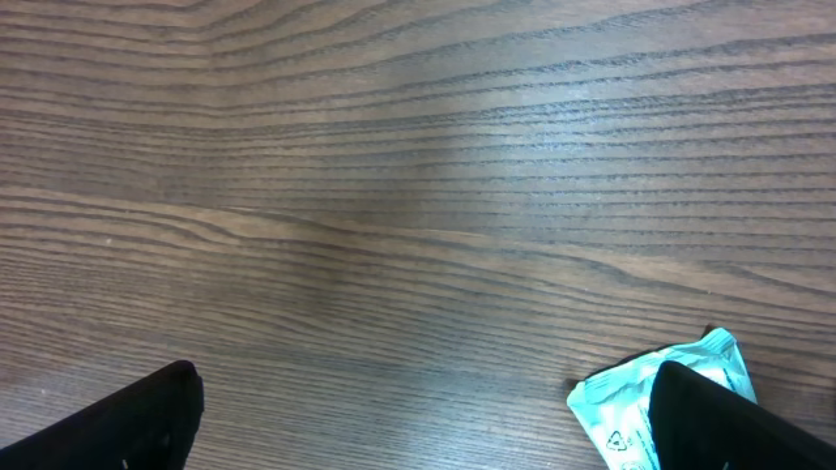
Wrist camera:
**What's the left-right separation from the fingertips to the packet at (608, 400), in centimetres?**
right 9.6

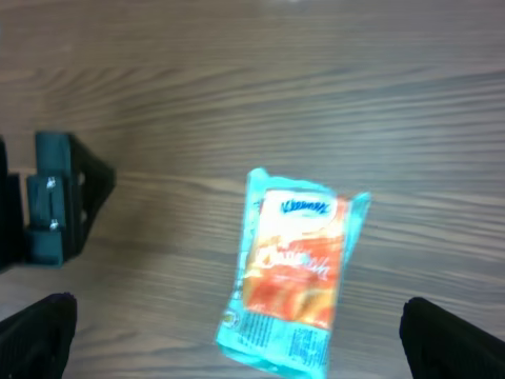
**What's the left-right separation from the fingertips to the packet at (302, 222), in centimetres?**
right 3.6

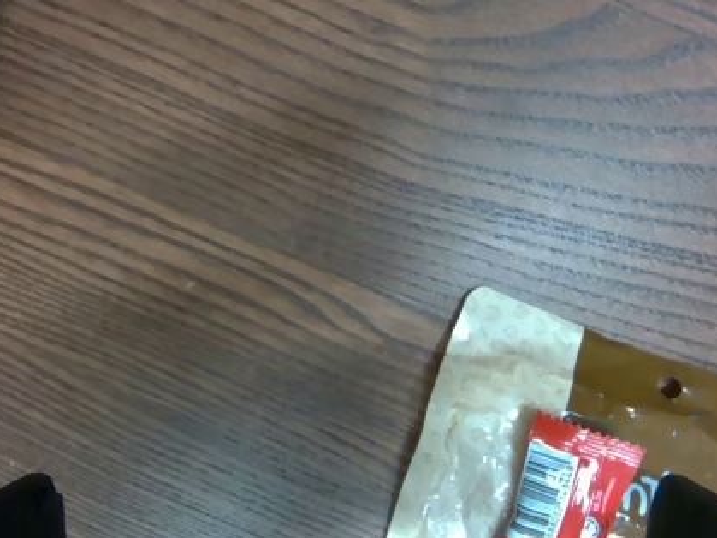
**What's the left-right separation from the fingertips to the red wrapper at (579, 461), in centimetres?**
right 7.2

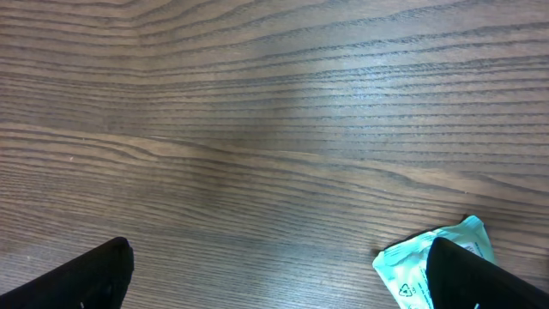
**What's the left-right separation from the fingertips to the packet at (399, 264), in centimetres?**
right 9.3

